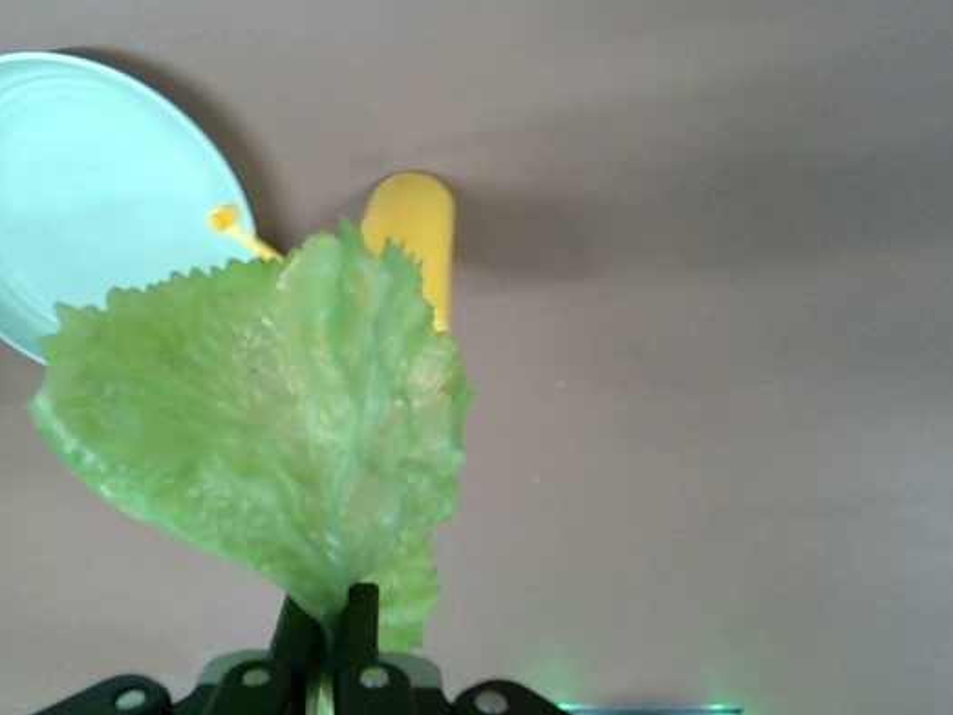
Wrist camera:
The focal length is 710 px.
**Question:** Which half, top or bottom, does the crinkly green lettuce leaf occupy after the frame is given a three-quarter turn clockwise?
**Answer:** bottom

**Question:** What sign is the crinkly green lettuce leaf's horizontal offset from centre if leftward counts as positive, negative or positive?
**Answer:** positive

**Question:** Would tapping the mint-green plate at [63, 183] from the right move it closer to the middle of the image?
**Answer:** no

